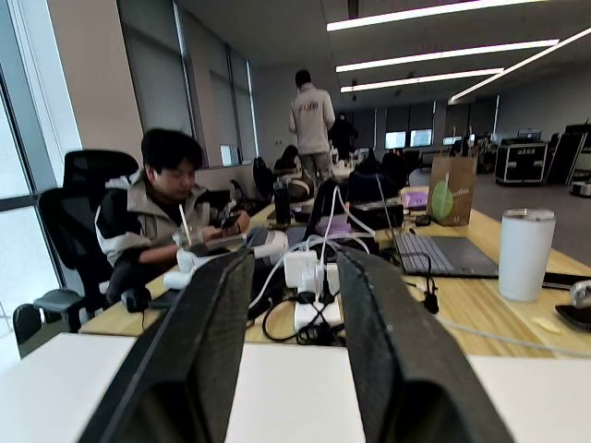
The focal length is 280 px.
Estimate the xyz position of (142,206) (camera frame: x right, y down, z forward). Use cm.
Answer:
(-57.9, -12.2, 106.8)

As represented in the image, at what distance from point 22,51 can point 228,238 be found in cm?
141.4

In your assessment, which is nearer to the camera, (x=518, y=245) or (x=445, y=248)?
(x=518, y=245)

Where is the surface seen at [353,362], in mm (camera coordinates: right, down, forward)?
(16, 35, 80)

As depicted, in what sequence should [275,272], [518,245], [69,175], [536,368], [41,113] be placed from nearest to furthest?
[536,368] < [518,245] < [275,272] < [69,175] < [41,113]

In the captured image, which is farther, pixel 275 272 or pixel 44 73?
pixel 44 73

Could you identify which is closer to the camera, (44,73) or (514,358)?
(514,358)

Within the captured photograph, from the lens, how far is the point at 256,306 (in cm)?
59.2

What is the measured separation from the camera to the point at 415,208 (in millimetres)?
1437

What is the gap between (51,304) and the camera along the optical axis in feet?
3.165

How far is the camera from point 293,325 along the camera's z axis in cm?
54.7

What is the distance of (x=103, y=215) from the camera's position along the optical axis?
1.026 m

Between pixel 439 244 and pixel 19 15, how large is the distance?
203.5 cm

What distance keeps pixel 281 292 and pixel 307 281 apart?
9.0 cm

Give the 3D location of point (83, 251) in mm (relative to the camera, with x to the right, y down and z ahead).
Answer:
(-865, 54, 1151)

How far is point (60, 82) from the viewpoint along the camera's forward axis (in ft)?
4.222

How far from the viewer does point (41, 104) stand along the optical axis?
52.43 inches

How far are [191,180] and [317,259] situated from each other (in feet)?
2.527

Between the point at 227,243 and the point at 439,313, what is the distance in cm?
57.8

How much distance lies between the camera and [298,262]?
0.628 m

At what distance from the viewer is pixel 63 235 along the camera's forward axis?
3.645 ft

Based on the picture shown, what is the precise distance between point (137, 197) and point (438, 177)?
122.3cm

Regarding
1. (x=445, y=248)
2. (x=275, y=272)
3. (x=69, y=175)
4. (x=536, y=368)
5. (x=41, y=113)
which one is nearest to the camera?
(x=536, y=368)
